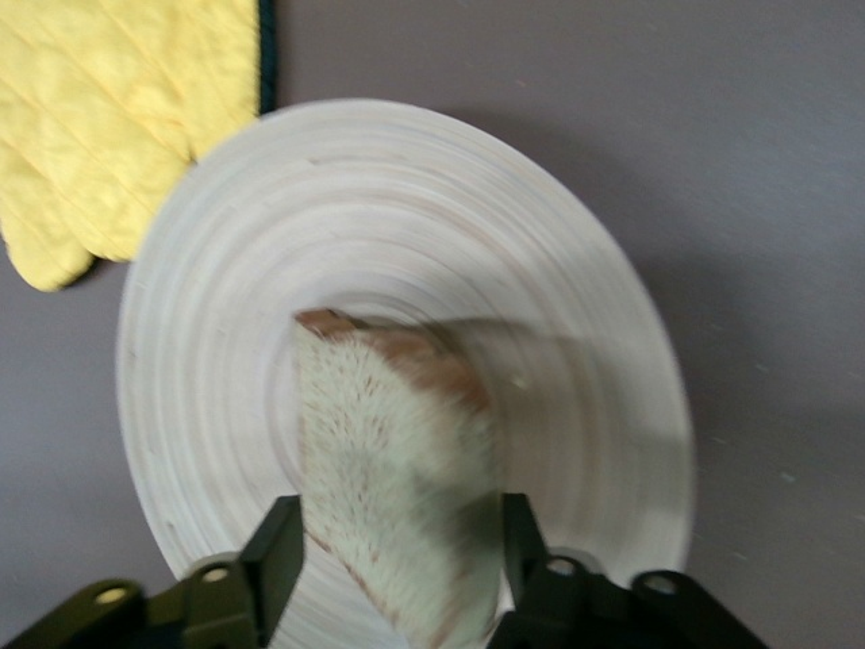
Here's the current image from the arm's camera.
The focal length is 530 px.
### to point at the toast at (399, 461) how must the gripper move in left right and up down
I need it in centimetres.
left by 0.1 centimetres, then up by 1.6 centimetres

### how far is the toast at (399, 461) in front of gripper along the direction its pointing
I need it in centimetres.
about 0.6 centimetres

